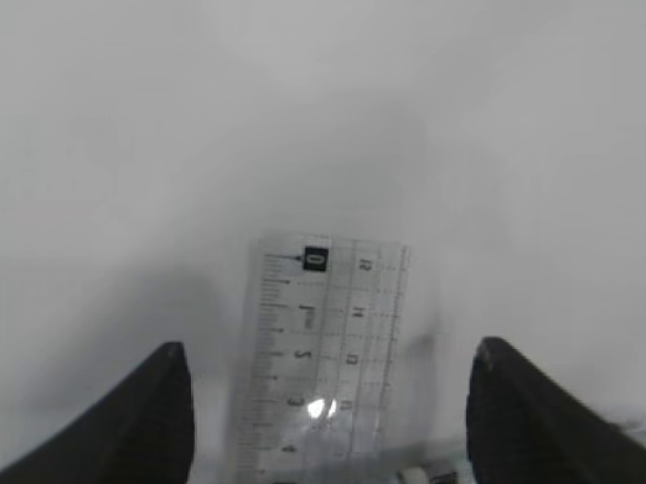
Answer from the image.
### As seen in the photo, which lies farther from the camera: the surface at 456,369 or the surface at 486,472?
surface at 456,369

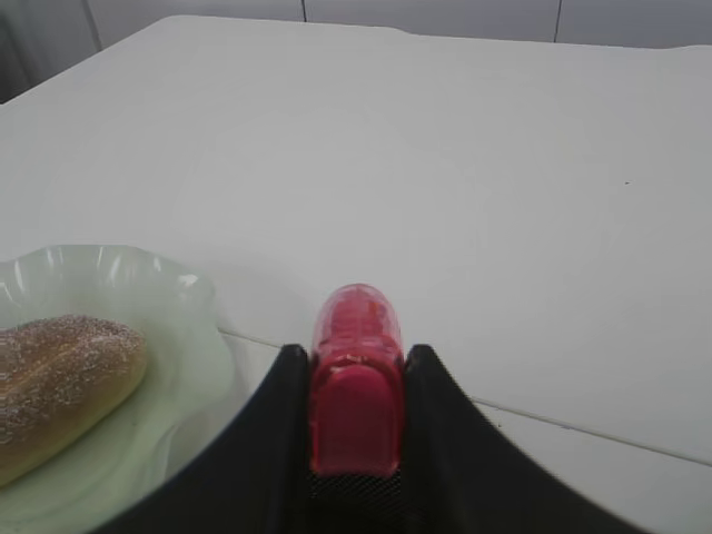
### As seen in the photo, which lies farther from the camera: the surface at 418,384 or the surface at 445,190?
surface at 445,190

